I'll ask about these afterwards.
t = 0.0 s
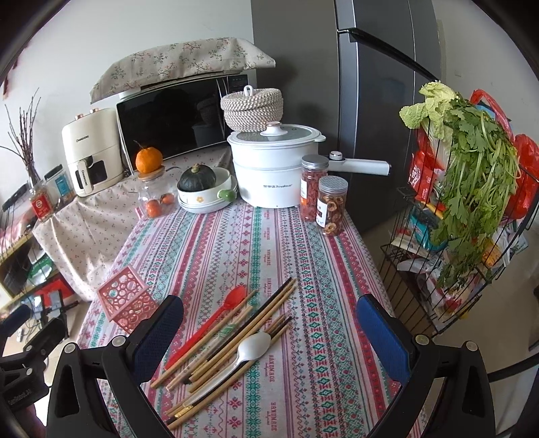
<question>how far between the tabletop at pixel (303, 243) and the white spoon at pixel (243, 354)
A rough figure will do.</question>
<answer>0.26m</answer>
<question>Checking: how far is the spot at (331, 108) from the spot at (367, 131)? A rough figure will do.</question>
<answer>0.13m</answer>
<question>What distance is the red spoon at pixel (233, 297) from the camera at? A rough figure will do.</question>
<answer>0.33m</answer>
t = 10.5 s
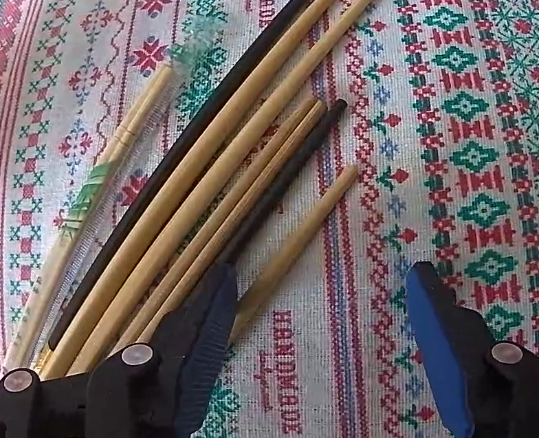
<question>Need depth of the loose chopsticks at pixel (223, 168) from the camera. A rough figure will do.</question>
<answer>0.14m</answer>
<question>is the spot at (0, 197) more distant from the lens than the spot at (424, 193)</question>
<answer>yes</answer>
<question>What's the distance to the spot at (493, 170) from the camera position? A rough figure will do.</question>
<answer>0.12m</answer>
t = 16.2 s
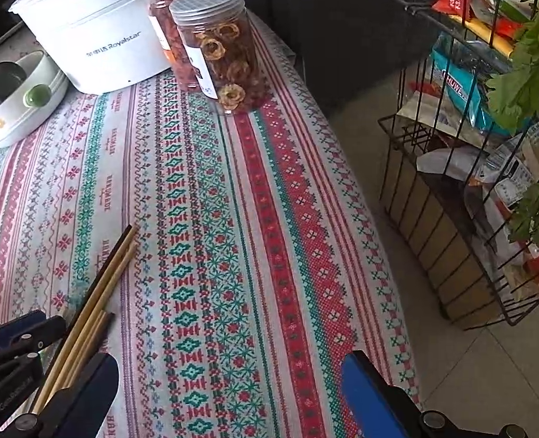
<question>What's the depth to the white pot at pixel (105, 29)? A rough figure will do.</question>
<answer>0.26m</answer>
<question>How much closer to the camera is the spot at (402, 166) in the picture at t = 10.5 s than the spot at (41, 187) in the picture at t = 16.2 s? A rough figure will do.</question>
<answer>0.16m</answer>
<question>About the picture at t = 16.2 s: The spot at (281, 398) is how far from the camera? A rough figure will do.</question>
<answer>0.16m</answer>
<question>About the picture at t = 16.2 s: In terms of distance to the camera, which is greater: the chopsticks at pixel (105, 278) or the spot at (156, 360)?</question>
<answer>the chopsticks at pixel (105, 278)</answer>
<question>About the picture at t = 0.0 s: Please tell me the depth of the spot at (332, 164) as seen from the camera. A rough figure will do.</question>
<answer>0.50m</answer>
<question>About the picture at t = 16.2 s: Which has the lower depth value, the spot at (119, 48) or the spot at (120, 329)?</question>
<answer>the spot at (120, 329)</answer>
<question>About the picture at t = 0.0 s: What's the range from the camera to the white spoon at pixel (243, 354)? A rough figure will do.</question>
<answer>0.24m</answer>
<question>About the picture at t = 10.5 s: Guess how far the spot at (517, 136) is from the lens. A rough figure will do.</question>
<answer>0.12m</answer>
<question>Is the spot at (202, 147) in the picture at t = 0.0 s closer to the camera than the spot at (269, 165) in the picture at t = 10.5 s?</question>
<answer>no</answer>
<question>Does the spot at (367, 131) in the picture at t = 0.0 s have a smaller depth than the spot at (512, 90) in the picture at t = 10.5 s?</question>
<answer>no</answer>
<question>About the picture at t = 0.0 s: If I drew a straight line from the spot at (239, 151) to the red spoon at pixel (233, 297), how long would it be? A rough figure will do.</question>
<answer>0.31m</answer>
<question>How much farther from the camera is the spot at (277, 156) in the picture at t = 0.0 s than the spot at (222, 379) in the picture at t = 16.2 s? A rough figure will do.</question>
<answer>0.24m</answer>
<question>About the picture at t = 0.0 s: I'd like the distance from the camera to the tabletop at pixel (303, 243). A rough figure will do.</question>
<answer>0.43m</answer>
